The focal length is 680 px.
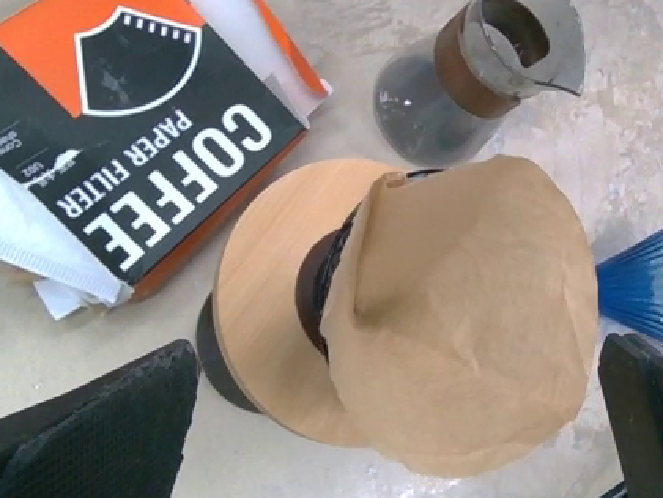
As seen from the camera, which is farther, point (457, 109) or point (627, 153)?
point (627, 153)

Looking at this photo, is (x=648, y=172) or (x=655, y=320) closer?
(x=655, y=320)

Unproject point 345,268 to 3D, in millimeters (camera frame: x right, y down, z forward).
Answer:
(5, 6, 198)

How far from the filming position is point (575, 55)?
37.8cm

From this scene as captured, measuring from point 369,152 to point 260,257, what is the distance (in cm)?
20.7

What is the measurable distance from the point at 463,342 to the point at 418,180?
86mm

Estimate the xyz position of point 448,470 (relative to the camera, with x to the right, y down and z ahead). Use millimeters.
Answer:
(36, 68, 205)

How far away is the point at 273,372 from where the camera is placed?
264 mm

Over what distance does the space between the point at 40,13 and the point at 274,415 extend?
0.757 ft

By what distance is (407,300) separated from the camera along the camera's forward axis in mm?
276

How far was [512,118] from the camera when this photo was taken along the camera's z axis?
507 mm

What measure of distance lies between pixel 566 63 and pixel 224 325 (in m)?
0.251

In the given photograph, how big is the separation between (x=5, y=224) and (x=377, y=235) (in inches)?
7.47

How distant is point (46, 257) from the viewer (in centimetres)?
33.8

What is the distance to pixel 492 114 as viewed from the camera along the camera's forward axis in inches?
15.80

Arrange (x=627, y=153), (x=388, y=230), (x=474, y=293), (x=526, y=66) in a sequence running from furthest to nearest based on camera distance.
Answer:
(x=627, y=153) > (x=526, y=66) > (x=474, y=293) > (x=388, y=230)

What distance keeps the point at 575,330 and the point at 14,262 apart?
0.253 m

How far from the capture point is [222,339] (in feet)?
0.858

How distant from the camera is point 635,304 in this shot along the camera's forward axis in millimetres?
455

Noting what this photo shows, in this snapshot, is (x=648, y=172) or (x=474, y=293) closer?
(x=474, y=293)

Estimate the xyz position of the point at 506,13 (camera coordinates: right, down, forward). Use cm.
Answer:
(10.4, -14.1, 39.0)

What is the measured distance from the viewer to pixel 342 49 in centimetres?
46.8

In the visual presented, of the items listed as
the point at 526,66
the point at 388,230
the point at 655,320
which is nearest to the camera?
the point at 388,230
